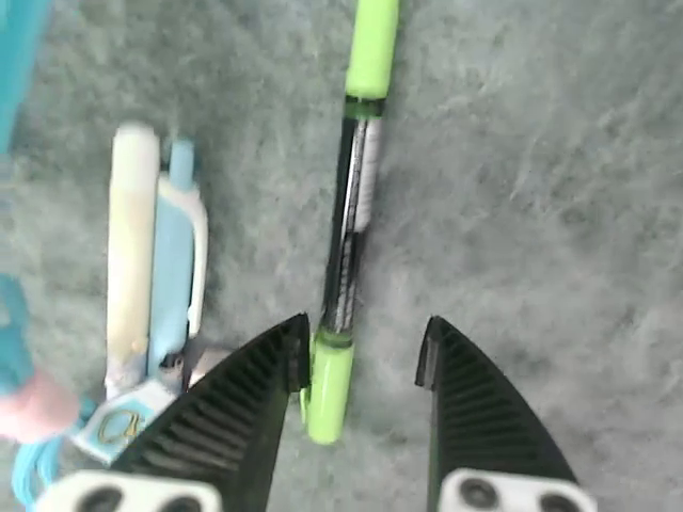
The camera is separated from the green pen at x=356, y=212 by 129 mm.
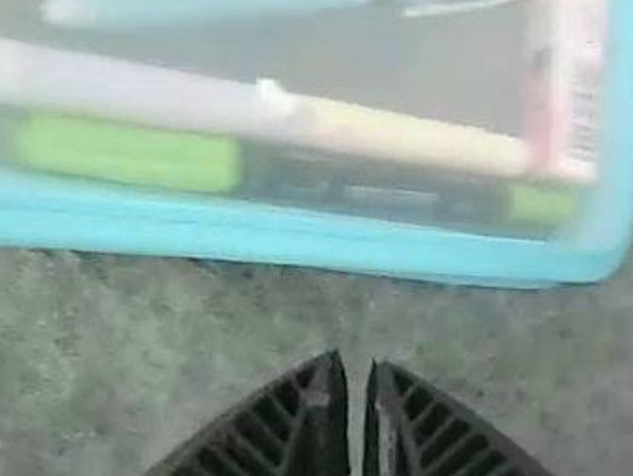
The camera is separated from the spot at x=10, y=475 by 193 mm.
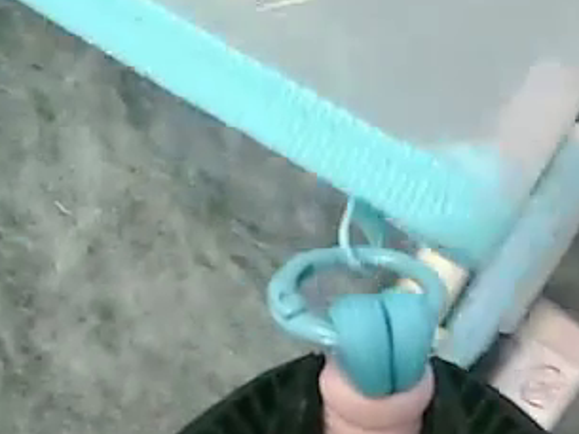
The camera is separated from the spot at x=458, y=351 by 188 mm.
